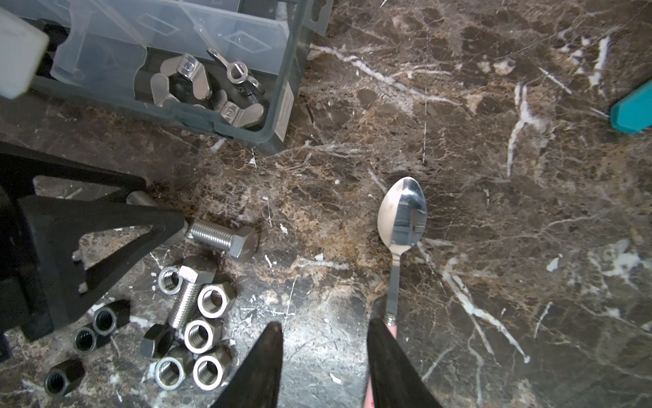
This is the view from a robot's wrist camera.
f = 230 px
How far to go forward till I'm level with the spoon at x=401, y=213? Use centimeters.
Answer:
7.9 centimeters
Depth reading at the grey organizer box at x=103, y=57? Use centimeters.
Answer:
17.3 centimeters
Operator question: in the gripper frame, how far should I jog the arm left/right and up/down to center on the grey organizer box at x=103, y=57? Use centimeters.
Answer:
Left by 16.7 centimeters; up by 10.1 centimeters
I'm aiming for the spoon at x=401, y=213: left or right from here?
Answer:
Right
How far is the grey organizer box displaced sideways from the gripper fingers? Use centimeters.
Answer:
Left by 16.7 centimeters
